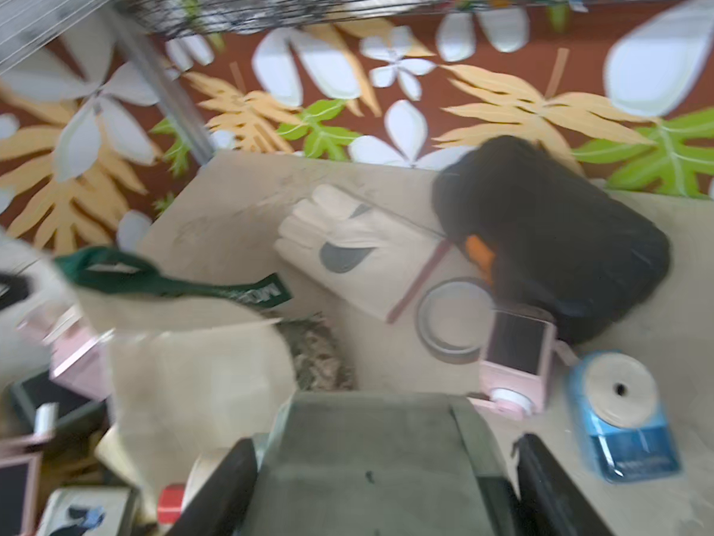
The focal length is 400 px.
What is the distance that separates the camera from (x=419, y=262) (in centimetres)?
49.8

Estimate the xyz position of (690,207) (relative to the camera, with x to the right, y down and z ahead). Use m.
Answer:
(0.382, -0.064, 0.430)

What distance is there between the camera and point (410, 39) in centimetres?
47.3

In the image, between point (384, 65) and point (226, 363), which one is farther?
point (384, 65)

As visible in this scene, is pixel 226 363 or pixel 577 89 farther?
pixel 577 89

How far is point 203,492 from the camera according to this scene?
0.08 m

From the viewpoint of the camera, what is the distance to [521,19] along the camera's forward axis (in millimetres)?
397

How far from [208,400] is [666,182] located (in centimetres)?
53.6

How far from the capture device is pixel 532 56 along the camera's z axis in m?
0.42

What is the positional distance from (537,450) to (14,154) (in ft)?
2.55

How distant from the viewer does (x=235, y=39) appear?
0.61 meters

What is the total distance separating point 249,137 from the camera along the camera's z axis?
31.00 inches

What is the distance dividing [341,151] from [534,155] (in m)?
0.34

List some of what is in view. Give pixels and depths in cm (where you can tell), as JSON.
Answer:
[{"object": "pink sharpener", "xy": [517, 356], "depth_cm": 32.4}, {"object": "pale mint sharpener", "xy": [369, 491]}]

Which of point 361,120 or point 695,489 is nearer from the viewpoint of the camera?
point 695,489

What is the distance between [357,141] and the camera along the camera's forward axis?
0.65 meters

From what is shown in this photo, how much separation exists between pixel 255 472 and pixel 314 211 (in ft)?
1.74

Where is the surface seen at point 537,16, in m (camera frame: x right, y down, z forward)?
(0.188, -0.244, 0.388)
